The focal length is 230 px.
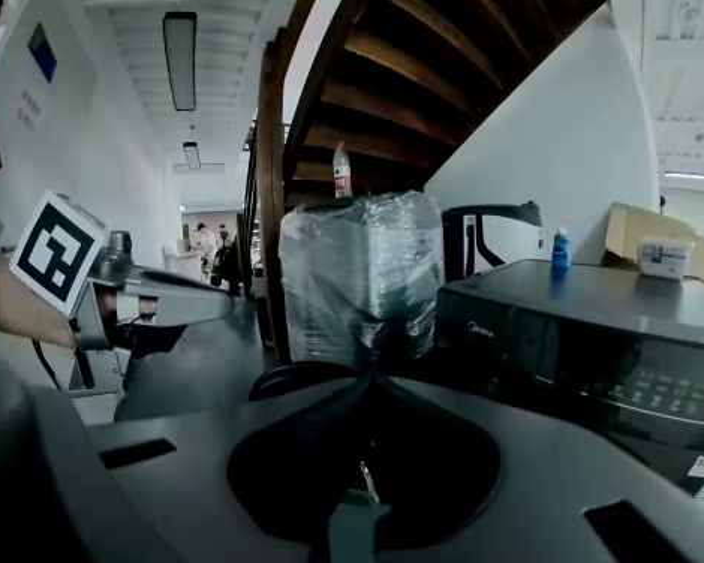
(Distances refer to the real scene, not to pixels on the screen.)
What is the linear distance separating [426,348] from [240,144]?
4087 mm

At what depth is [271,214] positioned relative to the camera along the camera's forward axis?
138.4 cm

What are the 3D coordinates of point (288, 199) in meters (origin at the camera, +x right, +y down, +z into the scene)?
(-0.468, -0.585, 1.557)

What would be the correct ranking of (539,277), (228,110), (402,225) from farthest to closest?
1. (228,110)
2. (402,225)
3. (539,277)

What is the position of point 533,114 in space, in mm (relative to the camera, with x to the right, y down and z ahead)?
(1208, -1116, 1002)

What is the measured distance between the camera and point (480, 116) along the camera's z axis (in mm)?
1282

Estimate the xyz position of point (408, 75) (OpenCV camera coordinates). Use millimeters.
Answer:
(274, -1079, 892)

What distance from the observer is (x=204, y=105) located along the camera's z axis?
2.00 meters

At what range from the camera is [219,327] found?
2.32 m

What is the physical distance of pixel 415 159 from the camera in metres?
1.60

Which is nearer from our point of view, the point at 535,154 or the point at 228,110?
the point at 535,154

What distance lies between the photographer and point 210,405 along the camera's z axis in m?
1.17

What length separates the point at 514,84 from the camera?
3.275ft

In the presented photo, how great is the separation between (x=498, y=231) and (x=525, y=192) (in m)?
0.56

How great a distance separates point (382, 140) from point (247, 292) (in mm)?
2728

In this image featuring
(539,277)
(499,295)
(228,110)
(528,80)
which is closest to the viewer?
(499,295)

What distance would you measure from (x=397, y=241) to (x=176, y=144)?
4.20 m

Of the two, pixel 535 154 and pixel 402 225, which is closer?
pixel 402 225

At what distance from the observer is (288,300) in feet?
3.40

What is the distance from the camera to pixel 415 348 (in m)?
0.83

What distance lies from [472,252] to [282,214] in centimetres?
118.9

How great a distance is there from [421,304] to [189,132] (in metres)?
3.88

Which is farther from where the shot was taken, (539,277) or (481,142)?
(481,142)
